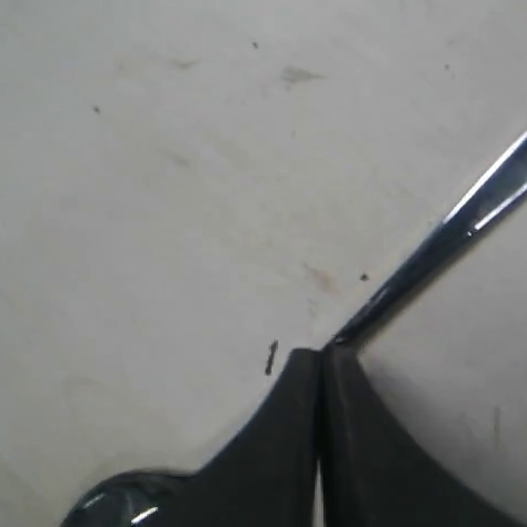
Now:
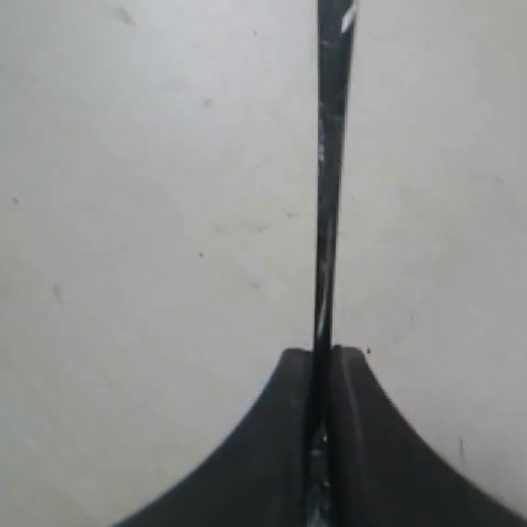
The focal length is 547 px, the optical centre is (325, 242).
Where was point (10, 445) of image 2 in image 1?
out of view
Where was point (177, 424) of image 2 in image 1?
[105, 354]
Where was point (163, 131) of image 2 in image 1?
out of view
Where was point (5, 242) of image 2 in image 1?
out of view
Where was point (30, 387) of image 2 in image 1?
out of view
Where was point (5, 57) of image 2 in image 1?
out of view
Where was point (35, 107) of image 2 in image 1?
out of view
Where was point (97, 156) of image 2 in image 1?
out of view
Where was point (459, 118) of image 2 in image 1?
out of view
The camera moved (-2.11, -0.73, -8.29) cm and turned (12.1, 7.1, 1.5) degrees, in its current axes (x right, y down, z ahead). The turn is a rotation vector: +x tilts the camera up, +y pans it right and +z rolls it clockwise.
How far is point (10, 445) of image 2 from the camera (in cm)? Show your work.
Same point in image 1: out of view, so can't triangulate
Depth by eye ~ 23.0 cm
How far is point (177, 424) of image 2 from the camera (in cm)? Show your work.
Same point in image 1: (105, 354)
Lens distortion: small
Without the rotation = (105, 354) rotated by (-12.1, -7.1, -1.5) degrees = (6, 501)
Parallax in x = 6 - 177 = -171 px
Pixels from centre = 6 - 325 = -319 px
Depth = (focal length * move right - pixels from centre * move ahead) / parallax = (547 * (-2.11) - (-319) * (-8.29)) / (-171) = (-1154.17 - 2644.51) / (-171) = -3798.68 / (-171) = 22.2 cm
